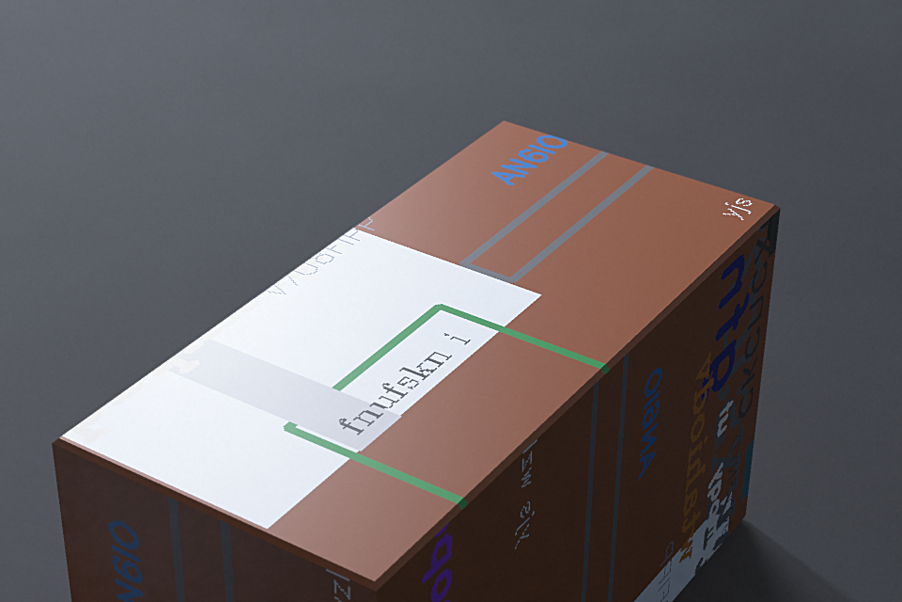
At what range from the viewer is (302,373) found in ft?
0.996

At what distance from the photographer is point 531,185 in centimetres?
35.4

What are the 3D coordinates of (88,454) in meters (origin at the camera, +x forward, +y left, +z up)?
(0.286, 0.053, -0.022)

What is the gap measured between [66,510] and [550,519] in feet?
0.242

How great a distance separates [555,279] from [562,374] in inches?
1.09

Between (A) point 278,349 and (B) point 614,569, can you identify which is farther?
(B) point 614,569

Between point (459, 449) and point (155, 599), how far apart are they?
0.051m

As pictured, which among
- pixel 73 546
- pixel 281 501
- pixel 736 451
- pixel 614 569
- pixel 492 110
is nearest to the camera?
pixel 281 501

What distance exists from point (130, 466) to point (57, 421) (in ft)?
0.441

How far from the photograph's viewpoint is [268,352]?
0.308 metres

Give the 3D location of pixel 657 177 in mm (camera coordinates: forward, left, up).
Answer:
(357, -37, 22)

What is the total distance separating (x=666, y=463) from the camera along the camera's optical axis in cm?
34.1

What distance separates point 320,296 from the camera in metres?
0.322

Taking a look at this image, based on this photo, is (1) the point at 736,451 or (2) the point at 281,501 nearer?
(2) the point at 281,501

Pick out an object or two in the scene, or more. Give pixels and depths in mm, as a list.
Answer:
- box (451, 402): 298 mm

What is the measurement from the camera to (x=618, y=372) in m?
0.310

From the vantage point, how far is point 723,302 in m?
0.340

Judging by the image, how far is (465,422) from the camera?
11.54 inches
